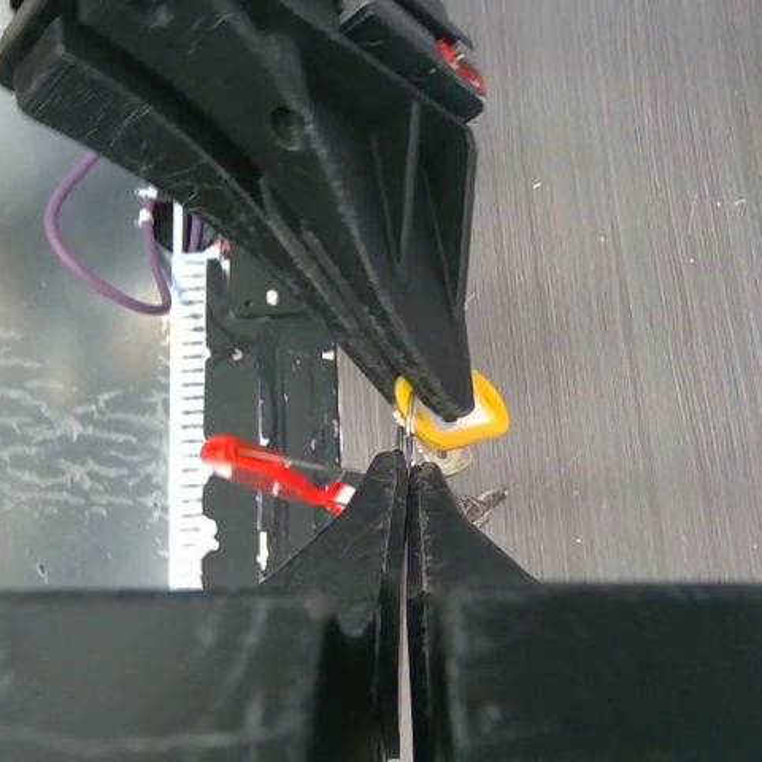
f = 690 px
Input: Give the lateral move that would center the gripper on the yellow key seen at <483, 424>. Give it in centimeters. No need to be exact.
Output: right 2
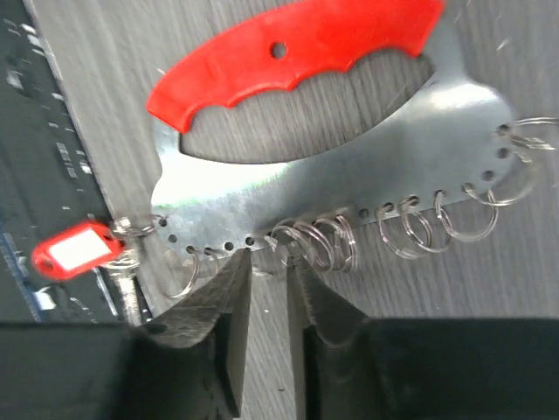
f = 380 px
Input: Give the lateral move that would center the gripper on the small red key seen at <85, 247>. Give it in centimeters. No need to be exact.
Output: left 9
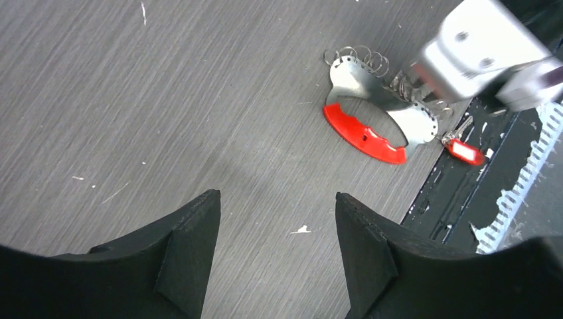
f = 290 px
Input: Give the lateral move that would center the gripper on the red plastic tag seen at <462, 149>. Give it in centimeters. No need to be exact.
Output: right 22
